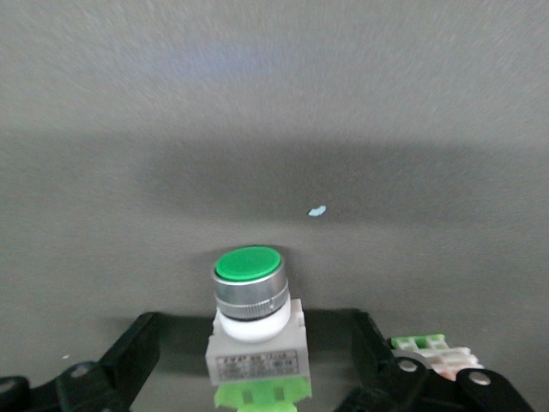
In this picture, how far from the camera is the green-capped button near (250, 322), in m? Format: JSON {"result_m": 0.115}
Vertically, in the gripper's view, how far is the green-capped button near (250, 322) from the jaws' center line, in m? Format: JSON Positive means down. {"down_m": -0.028}
